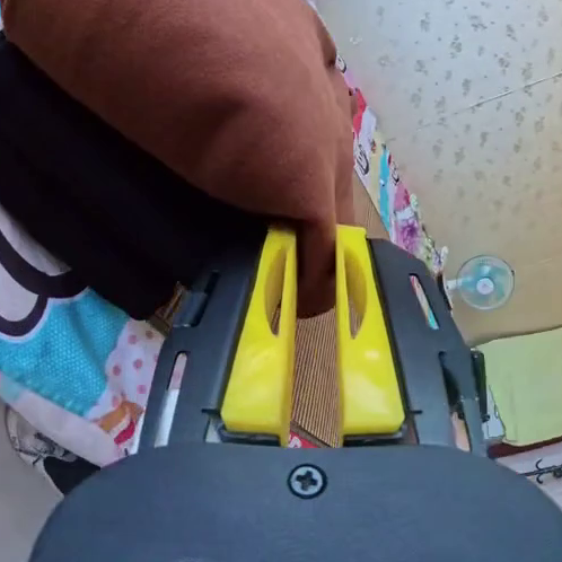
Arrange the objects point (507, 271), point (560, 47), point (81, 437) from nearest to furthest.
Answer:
point (81, 437)
point (560, 47)
point (507, 271)

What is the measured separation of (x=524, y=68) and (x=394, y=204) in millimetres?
1097

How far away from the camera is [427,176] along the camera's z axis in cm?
176.9

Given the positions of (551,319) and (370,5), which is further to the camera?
(551,319)

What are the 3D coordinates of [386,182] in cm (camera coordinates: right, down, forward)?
(54.1, -50.3, 152.3)

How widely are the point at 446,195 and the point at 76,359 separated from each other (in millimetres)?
2090

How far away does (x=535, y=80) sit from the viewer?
1140mm

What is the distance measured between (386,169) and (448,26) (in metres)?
0.863

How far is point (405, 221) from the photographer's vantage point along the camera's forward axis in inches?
60.48

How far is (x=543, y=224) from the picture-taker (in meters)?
1.735

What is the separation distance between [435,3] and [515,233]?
1618 millimetres

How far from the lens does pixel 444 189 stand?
1793 millimetres

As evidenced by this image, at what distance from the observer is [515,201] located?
1.697 metres

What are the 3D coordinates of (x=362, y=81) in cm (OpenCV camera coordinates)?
(43.2, -108.5, 148.1)

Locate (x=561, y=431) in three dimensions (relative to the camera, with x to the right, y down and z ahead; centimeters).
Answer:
(223.1, 136.7, 183.9)

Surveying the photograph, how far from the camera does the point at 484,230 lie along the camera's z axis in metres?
1.915

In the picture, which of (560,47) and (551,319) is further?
(551,319)

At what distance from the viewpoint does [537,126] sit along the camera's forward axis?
4.316ft

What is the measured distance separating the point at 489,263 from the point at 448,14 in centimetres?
155.4

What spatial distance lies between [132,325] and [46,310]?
0.091 m

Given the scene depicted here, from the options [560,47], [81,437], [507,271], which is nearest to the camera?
[81,437]

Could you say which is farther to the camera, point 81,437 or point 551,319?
point 551,319

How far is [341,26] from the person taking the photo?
4.266ft
